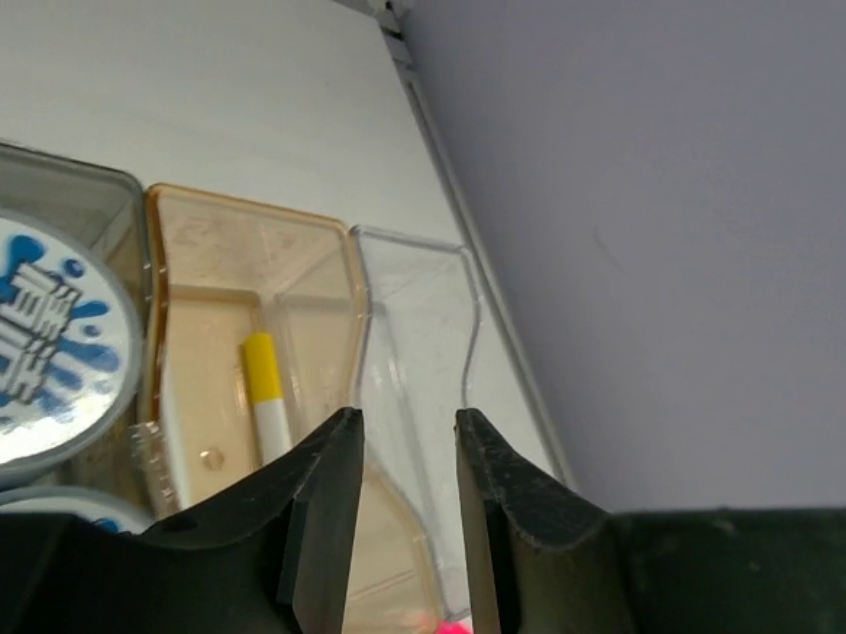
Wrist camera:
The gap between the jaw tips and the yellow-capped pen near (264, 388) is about 4 inches.
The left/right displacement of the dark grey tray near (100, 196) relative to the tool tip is 3 inches to the left.
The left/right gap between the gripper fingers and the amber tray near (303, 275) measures 2 inches to the left.
